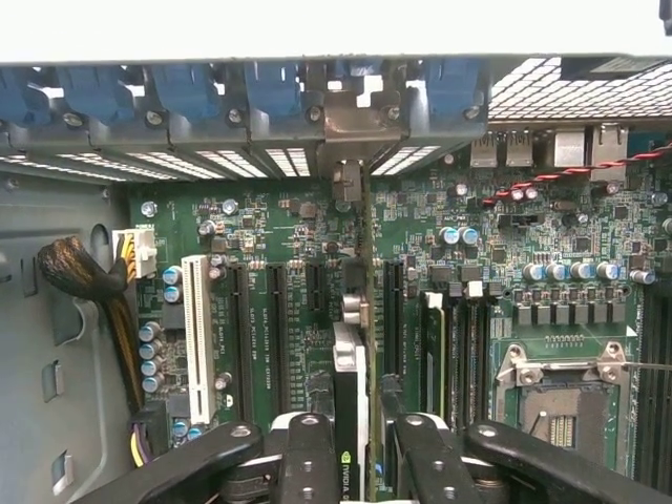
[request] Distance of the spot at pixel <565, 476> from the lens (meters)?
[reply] 0.081 m.
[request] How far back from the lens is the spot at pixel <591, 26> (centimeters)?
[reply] 6.6 cm.
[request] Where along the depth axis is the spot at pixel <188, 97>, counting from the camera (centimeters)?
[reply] 9.4 cm.
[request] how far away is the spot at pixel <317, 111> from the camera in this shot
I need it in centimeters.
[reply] 10.5 cm.
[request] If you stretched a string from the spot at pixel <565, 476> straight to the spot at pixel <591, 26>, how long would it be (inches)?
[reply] 3.2 in.
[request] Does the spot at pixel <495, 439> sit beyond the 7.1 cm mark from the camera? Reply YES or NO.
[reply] YES.
